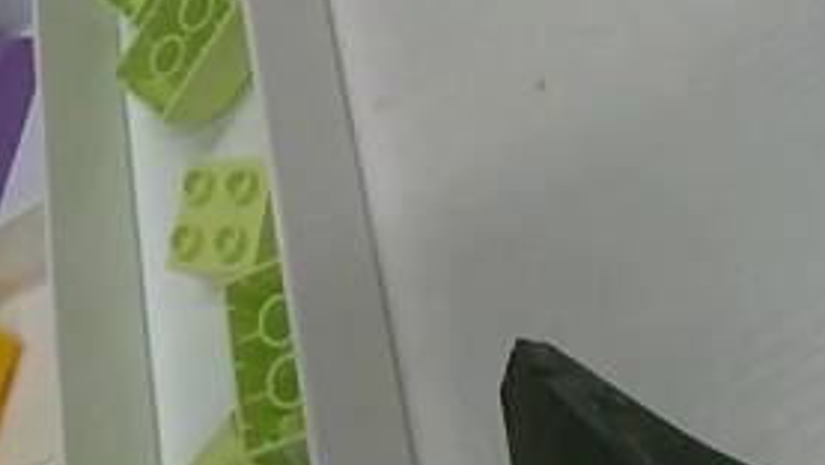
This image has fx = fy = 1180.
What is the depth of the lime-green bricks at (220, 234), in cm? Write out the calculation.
Real size ≈ 3.3 cm
Edges: (220, 162), (220, 278)
Apparent size = 278 − 162 = 116 px
Distance = focal length × real size ÷ apparent size = 1180 × 3.3 ÷ 116 = 33.6 cm
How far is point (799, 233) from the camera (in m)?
0.25
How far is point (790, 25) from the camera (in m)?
0.26
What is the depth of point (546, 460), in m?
0.13
